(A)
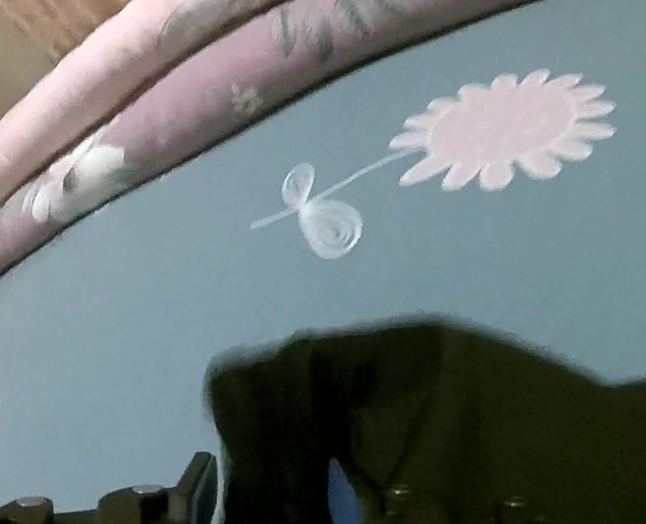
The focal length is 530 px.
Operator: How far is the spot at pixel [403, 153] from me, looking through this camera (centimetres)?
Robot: It's roughly 33.6 centimeters from the lens.
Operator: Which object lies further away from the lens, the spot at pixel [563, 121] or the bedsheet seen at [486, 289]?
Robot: That's the spot at pixel [563, 121].
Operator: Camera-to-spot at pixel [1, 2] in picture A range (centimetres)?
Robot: Looks like 173.7 centimeters.
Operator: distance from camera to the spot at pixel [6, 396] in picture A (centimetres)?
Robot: It's 39.2 centimeters away.
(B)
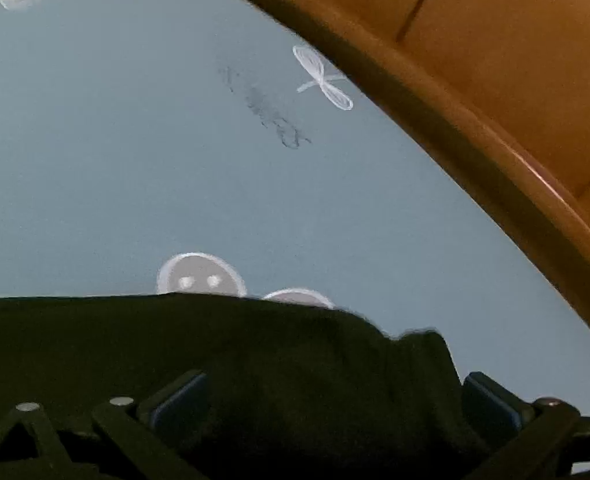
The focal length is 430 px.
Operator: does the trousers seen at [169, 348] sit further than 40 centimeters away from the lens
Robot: No
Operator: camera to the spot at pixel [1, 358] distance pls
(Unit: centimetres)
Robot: 18.1 centimeters.
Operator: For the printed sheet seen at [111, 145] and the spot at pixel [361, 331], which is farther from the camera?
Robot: It's the printed sheet seen at [111, 145].
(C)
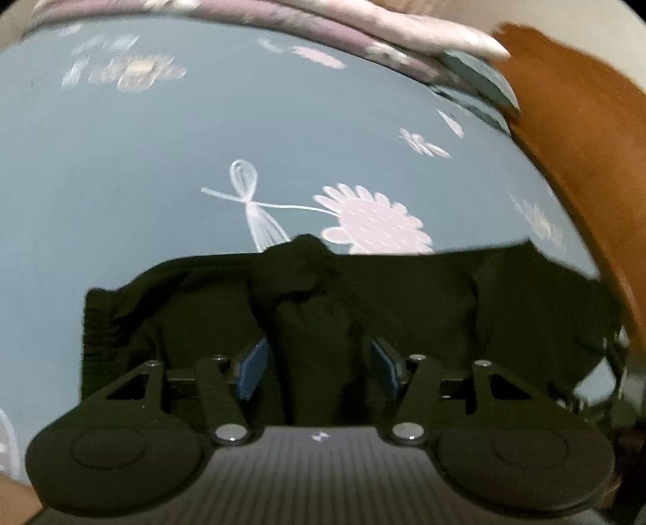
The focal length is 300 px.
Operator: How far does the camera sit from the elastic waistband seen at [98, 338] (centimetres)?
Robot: 13.4 centimeters or so.
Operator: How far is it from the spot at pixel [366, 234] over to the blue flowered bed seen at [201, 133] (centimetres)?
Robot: Just about 21.9 centimeters.
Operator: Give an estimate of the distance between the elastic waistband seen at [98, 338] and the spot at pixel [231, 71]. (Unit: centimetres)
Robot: Roughly 48.2 centimeters in a straight line.
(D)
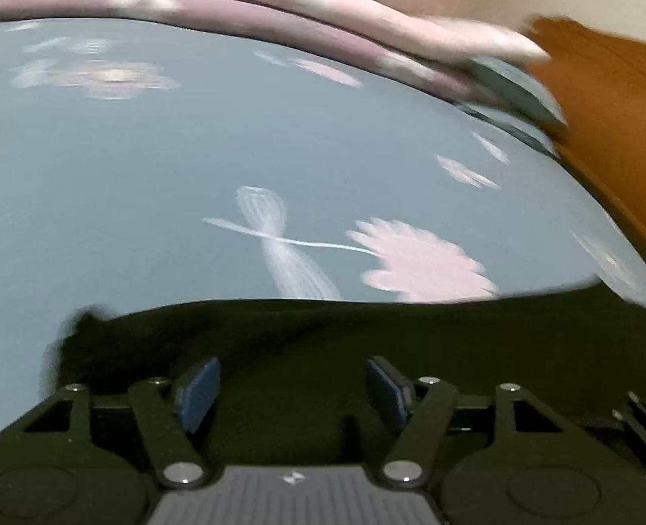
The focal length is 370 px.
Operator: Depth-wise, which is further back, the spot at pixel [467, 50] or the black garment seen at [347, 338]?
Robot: That's the spot at pixel [467, 50].
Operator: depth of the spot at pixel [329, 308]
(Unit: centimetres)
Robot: That's 20.6 centimeters.
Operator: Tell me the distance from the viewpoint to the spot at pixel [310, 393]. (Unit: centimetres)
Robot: It's about 16.7 centimeters away.
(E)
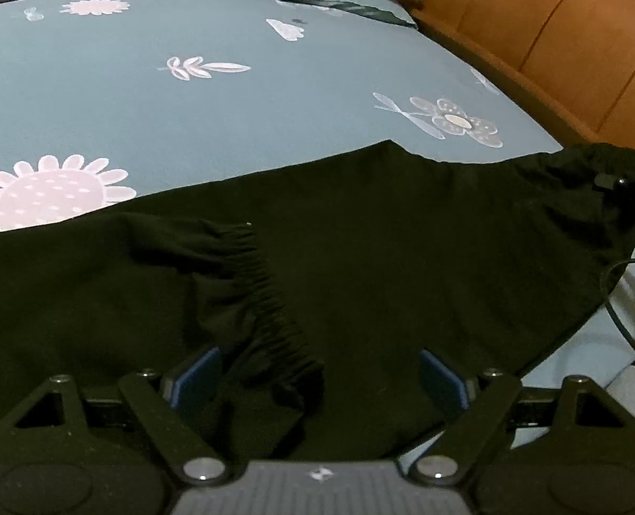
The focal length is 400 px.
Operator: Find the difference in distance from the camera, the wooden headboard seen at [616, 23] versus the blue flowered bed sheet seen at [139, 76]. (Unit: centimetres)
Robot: By about 12.2 centimeters.
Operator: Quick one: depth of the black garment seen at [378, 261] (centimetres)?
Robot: The depth is 29.3 centimeters.
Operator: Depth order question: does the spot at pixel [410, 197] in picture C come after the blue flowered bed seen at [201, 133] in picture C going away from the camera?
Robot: Yes
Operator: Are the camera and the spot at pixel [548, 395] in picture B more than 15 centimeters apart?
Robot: Yes
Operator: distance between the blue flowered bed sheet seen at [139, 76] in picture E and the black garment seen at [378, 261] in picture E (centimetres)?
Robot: Around 35.7 centimeters.
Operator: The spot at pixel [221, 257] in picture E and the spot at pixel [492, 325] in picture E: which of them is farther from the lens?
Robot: The spot at pixel [492, 325] in picture E is more distant.
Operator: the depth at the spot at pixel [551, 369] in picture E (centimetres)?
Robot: That's 27.8 centimeters.
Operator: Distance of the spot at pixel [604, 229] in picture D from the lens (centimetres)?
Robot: Somewhere near 74.5 centimeters.
